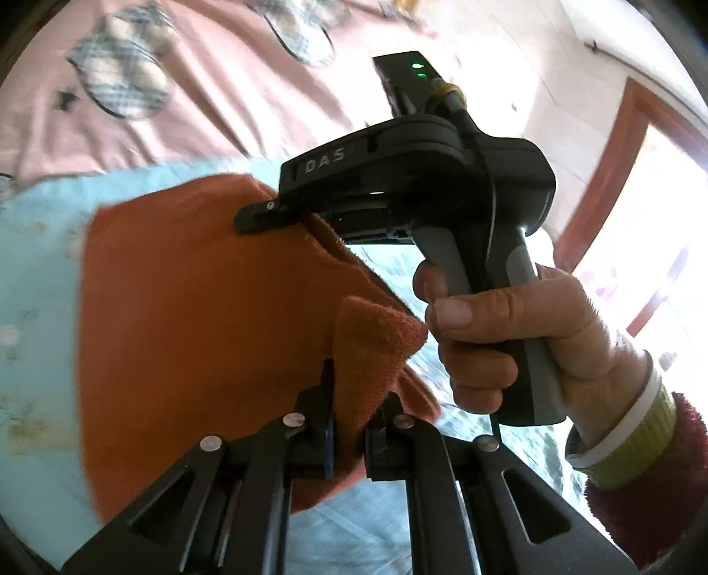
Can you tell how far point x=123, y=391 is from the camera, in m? 0.107 m
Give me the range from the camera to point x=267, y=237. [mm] 162 mm
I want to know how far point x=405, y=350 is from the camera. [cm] 8.9 cm
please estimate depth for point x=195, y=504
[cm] 4.3 cm
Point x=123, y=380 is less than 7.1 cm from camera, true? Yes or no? No
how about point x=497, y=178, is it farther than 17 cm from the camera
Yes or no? No
